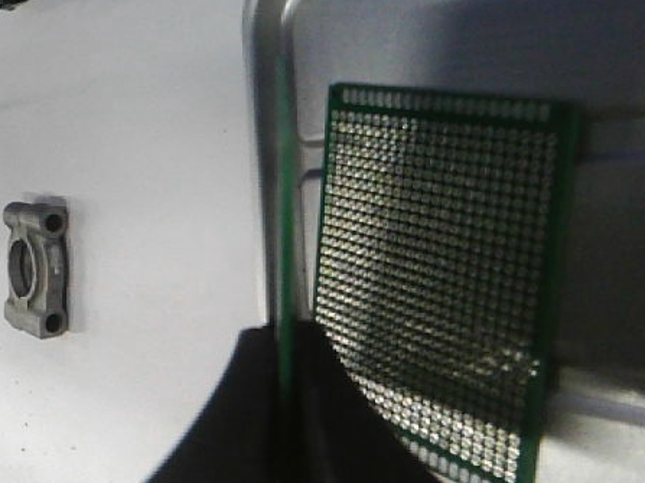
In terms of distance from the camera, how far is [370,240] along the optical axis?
0.543 feet

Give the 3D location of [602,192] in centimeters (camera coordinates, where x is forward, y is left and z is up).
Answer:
(12.9, -4.9, 0.9)

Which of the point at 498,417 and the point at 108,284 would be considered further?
the point at 108,284

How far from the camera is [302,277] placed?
0.183m

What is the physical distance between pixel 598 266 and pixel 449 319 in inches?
1.32

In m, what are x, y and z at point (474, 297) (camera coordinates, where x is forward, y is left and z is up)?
(0.148, -0.030, -0.011)

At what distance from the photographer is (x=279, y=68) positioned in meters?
0.179

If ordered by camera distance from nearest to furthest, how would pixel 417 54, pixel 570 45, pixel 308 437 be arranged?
pixel 308 437 < pixel 570 45 < pixel 417 54

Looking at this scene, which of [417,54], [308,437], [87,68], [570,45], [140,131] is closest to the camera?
[308,437]

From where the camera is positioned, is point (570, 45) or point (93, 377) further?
point (93, 377)

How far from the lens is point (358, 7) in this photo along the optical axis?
0.162 m

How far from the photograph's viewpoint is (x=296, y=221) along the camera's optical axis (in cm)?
18.3

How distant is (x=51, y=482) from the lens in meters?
0.313

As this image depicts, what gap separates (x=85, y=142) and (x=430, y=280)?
163mm

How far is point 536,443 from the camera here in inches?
5.62

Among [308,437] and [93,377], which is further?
[93,377]

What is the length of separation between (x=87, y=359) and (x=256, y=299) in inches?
4.36

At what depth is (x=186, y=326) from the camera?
228 millimetres

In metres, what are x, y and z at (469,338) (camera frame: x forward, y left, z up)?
(0.150, -0.030, -0.020)

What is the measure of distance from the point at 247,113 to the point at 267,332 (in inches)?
3.81

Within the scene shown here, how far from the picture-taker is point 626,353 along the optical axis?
130 mm

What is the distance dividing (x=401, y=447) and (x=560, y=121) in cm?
7.4
